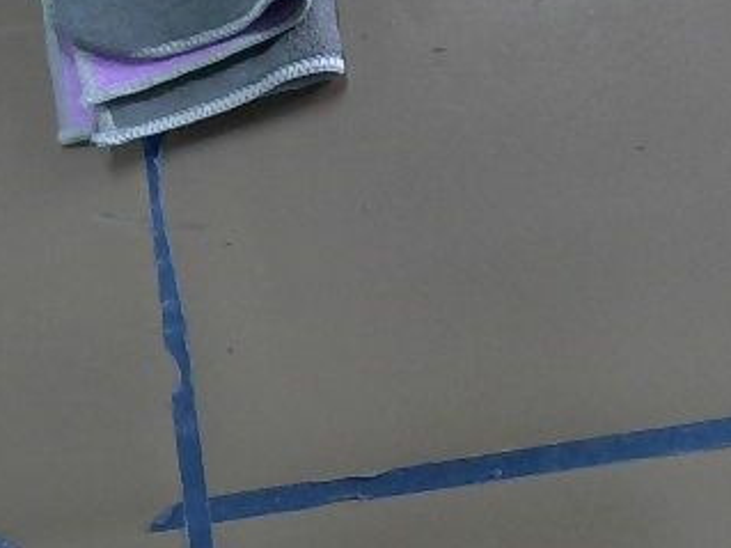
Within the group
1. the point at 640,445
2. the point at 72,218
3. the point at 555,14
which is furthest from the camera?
the point at 72,218

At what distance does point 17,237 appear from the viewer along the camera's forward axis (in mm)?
430

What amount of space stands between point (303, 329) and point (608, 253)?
0.378 ft

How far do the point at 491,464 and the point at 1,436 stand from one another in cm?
19.3

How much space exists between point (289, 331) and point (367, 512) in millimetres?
72

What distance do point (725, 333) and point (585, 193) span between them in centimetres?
6.9

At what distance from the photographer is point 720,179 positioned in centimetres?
36.8

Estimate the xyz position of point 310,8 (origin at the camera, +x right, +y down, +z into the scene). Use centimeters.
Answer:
(-2.0, -9.9, 39.4)

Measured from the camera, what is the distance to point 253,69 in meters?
0.40

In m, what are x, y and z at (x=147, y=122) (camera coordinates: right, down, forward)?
(-0.084, -0.058, 0.411)

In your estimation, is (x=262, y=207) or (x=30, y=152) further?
(x=30, y=152)

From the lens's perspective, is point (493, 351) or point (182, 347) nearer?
point (493, 351)

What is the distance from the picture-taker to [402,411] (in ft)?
1.26

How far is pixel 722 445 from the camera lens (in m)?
0.36

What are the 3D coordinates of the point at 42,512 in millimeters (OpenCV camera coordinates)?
(-124, 92, 413)

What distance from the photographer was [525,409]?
0.38 meters

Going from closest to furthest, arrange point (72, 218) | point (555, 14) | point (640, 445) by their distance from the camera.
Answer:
1. point (640, 445)
2. point (555, 14)
3. point (72, 218)

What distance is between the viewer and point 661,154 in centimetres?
37.4

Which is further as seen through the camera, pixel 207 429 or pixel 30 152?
pixel 30 152

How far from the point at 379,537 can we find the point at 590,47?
7.62 inches

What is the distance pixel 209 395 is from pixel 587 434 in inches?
5.55

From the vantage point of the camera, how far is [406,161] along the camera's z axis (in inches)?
15.58

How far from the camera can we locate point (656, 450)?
1.189 ft
